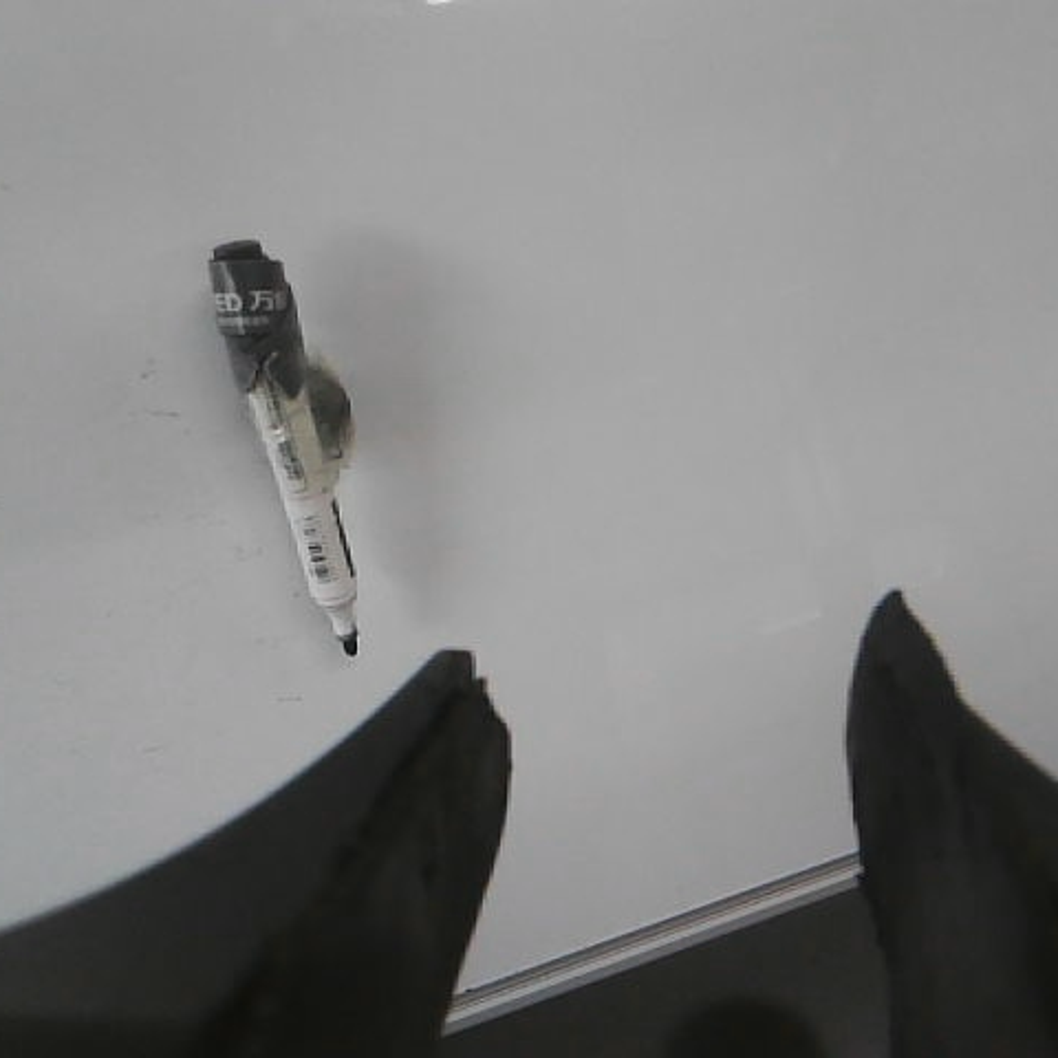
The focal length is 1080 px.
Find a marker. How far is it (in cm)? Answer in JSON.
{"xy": [256, 309], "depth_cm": 29.8}
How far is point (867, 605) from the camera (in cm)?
42.6
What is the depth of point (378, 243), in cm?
32.8
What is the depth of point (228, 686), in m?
0.371
